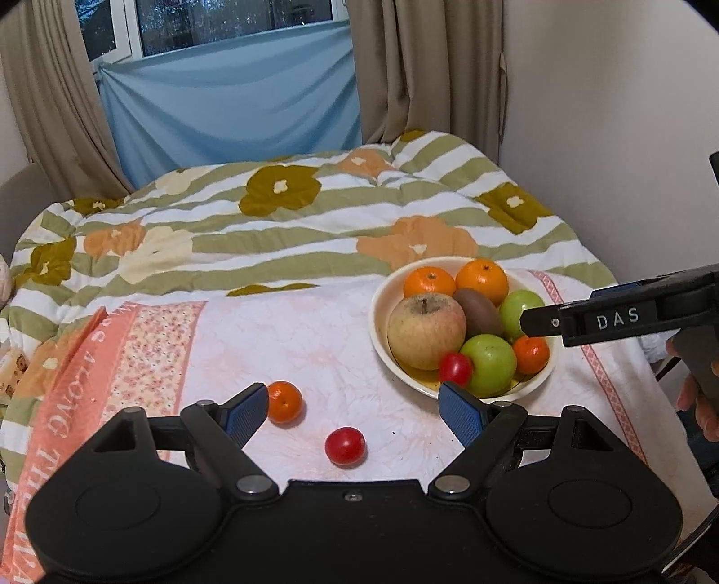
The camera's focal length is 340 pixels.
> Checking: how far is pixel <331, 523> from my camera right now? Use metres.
0.051 metres
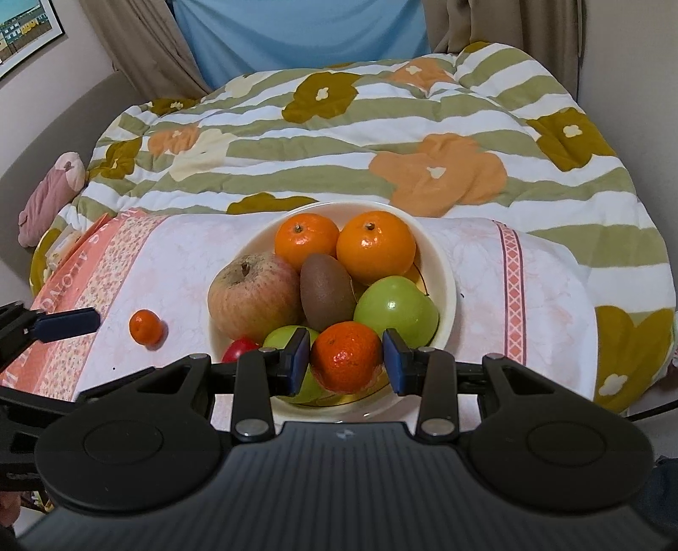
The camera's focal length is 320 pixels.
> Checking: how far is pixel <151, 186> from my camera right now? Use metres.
0.894 metres
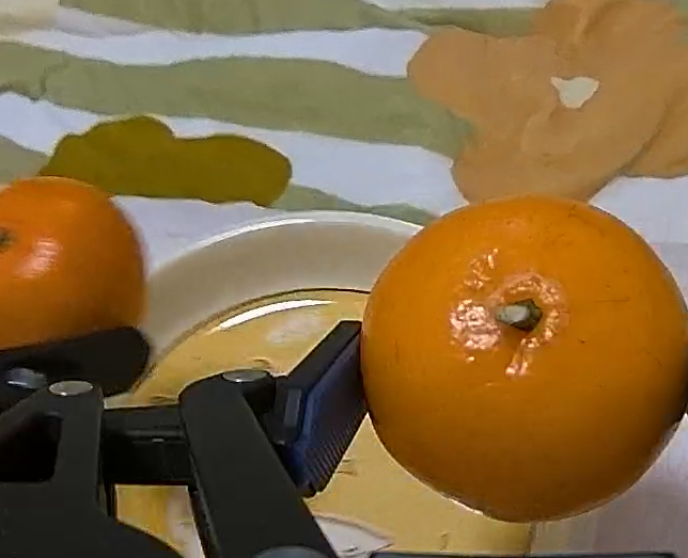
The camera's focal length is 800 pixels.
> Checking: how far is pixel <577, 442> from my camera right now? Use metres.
0.113 metres
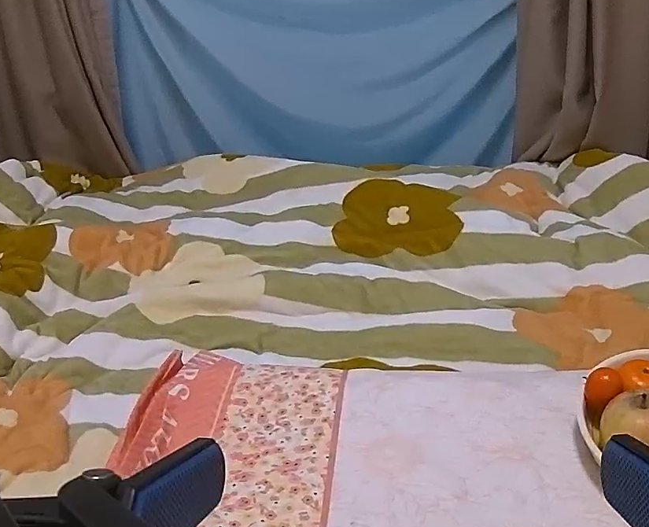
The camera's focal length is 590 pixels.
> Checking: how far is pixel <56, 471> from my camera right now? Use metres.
0.722 metres
